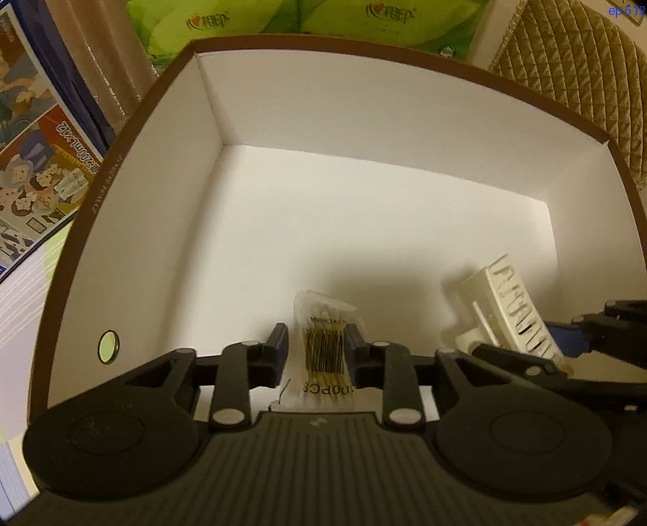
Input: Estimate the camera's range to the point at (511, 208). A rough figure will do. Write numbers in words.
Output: Two hundred fifty-one millimetres.
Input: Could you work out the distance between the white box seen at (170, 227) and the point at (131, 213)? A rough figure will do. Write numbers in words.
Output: Forty-nine millimetres.
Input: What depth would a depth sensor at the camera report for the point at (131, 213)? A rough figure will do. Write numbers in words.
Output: One hundred forty-seven millimetres.
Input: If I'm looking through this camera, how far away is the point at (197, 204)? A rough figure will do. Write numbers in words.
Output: Two hundred thirty-four millimetres.
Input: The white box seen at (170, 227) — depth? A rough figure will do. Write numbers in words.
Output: One hundred ninety-six millimetres.
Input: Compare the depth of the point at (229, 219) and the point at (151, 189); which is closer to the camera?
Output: The point at (151, 189).
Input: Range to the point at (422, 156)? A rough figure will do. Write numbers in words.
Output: Two hundred forty-five millimetres.
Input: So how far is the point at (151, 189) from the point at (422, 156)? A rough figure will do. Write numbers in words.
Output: Two hundred seventeen millimetres.
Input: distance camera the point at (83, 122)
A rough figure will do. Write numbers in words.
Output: One hundred seventy-six millimetres.
